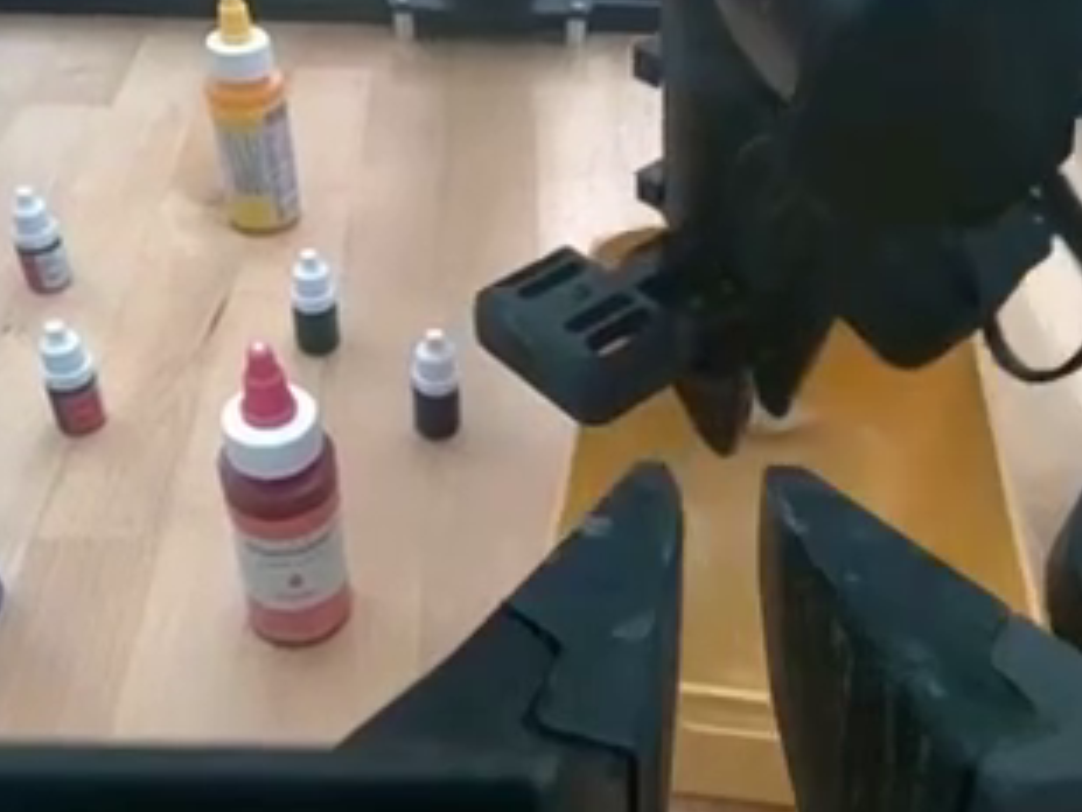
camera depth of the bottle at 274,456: 32.2 centimetres
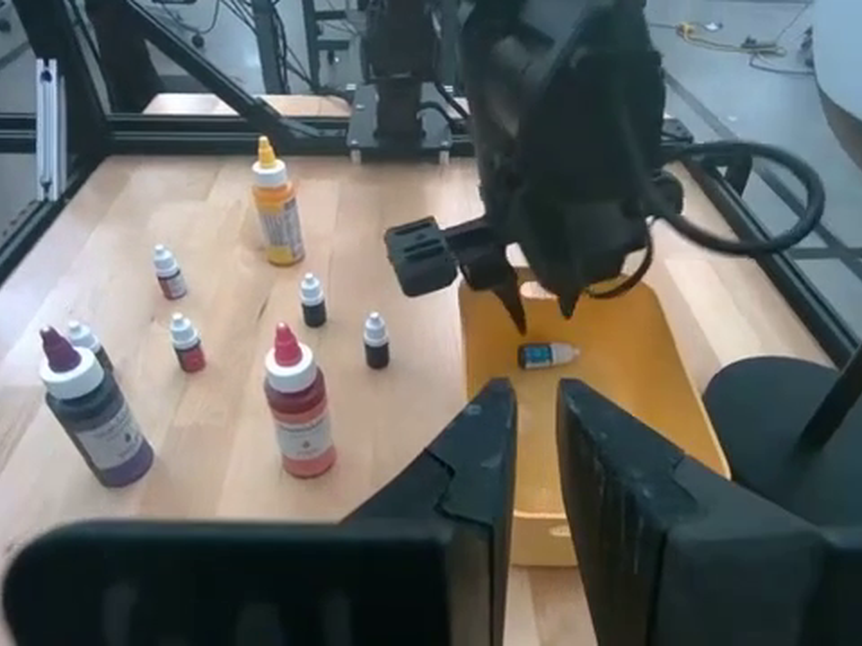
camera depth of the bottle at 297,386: 32.3 centimetres
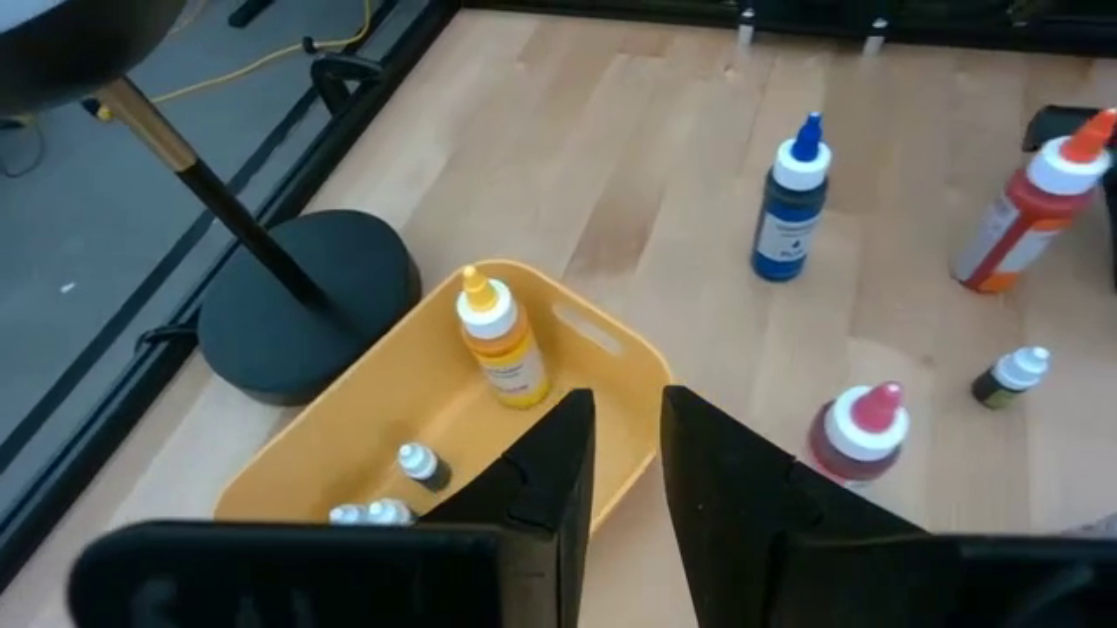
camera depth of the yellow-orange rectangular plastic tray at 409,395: 31.9 centimetres
